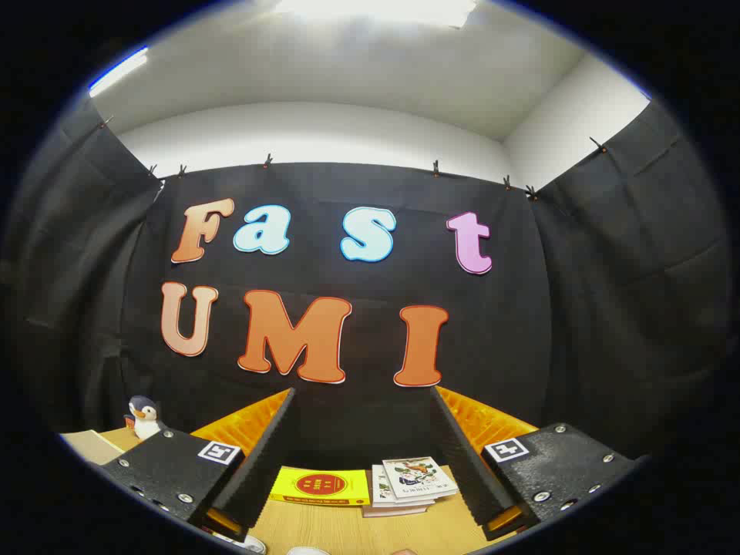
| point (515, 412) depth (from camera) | 685 mm |
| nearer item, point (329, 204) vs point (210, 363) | point (210, 363) |
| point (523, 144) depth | 1875 mm |
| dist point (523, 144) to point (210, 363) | 3071 mm |
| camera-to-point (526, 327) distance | 804 mm |
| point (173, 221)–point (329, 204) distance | 770 mm |
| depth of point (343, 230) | 895 mm |
